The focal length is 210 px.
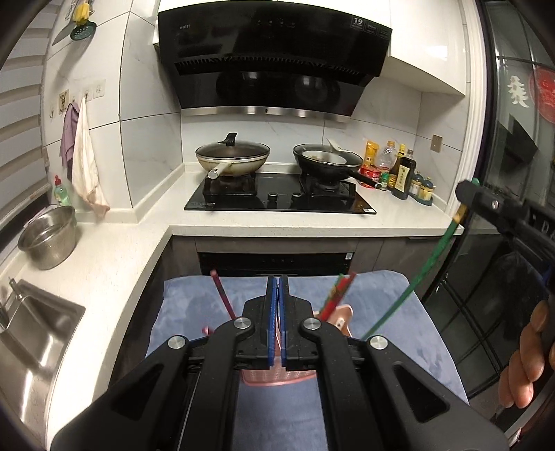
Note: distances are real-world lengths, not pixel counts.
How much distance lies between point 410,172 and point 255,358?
114.7 centimetres

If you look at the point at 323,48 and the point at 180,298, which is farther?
the point at 323,48

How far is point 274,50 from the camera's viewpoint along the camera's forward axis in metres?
0.60

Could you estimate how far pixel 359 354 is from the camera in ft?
0.23

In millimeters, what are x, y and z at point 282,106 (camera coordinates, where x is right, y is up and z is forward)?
(24, 583, 935)

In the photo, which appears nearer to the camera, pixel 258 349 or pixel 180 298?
pixel 258 349

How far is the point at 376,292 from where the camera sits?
524 mm

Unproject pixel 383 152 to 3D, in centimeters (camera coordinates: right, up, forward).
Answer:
(63.7, 43.9, 112.1)

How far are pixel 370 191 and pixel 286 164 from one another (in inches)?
18.99

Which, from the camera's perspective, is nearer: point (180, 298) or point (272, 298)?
point (272, 298)

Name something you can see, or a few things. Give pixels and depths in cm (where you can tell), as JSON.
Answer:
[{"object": "black range hood", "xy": [274, 66], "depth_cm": 73.0}, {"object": "black hob", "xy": [281, 198], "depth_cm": 86.2}, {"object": "steel bowl", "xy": [48, 236]}, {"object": "black pan", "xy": [326, 163], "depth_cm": 80.4}, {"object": "sink", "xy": [31, 330]}, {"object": "white bench", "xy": [114, 257], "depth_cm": 47.6}]

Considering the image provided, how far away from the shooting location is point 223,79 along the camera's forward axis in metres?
0.78

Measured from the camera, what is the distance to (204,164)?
79.4 centimetres

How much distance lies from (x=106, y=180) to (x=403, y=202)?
1.32 metres

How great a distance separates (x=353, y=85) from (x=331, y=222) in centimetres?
67.6

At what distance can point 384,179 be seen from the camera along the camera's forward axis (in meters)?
1.07

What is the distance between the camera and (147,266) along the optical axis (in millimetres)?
487

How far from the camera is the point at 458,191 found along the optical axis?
118mm
